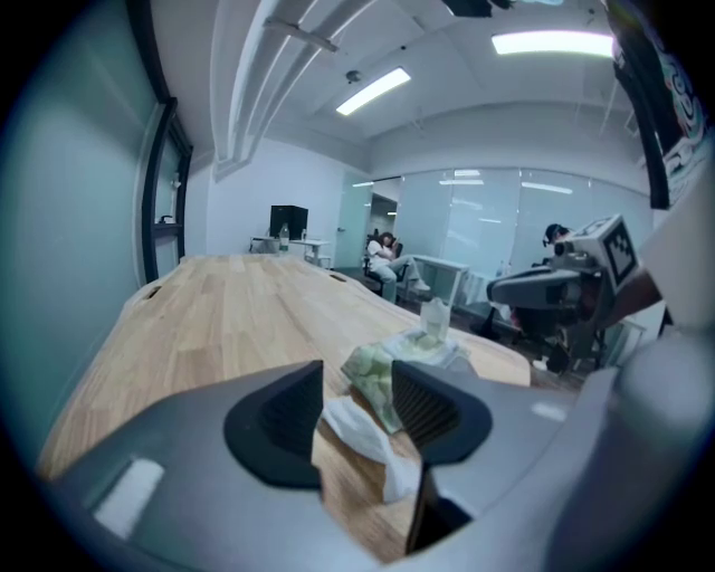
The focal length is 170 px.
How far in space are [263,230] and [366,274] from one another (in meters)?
2.031

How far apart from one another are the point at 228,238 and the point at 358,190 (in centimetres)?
294.9

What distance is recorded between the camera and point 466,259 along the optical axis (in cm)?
254.4

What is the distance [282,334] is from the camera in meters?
0.296

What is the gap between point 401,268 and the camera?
98.27 inches

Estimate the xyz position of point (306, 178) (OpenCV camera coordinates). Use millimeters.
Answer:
(-1054, -2035, 2942)

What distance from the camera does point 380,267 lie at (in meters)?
2.314

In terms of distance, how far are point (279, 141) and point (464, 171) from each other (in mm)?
3362

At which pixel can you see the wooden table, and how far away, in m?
[223,312], 0.325 m

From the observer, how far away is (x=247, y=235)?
2.572 m

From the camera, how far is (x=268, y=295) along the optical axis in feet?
1.508

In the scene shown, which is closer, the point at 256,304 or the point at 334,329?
the point at 334,329

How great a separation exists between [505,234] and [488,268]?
0.598m

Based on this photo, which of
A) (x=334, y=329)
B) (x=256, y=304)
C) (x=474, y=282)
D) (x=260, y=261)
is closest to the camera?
(x=334, y=329)

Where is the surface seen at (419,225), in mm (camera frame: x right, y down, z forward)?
(1180, -1116, 3155)

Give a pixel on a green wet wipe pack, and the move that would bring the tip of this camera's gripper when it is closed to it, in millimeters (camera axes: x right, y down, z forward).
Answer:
(384,362), offset (20, 39, 69)

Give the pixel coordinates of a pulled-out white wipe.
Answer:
(370, 442)

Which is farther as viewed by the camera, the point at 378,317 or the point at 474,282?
the point at 474,282

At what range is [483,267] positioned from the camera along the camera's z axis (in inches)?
92.31

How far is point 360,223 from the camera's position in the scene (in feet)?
13.192

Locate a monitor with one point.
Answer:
(289, 223)
